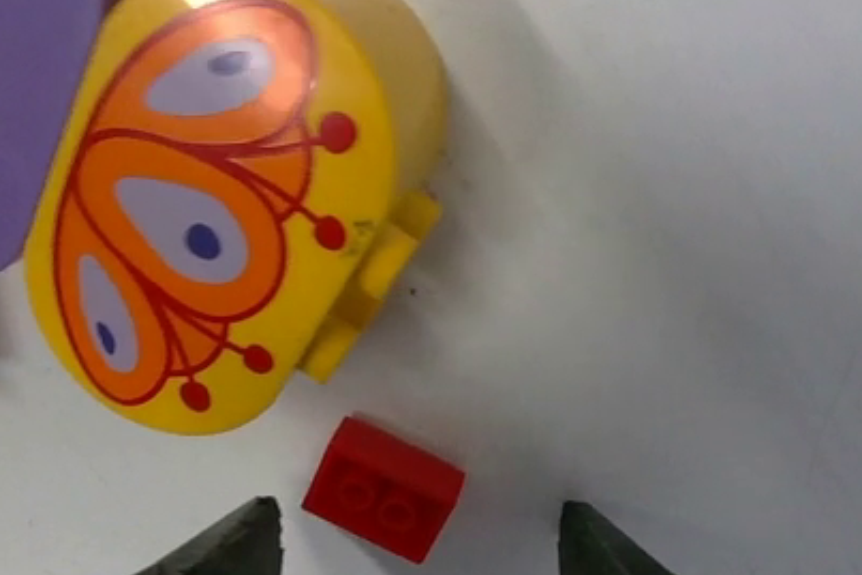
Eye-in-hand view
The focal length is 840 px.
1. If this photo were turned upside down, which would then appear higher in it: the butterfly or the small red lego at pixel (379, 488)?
the small red lego
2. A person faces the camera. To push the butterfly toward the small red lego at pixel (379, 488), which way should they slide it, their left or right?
left
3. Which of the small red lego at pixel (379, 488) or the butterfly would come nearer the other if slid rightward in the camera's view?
the butterfly
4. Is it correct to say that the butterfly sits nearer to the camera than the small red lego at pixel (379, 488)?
yes
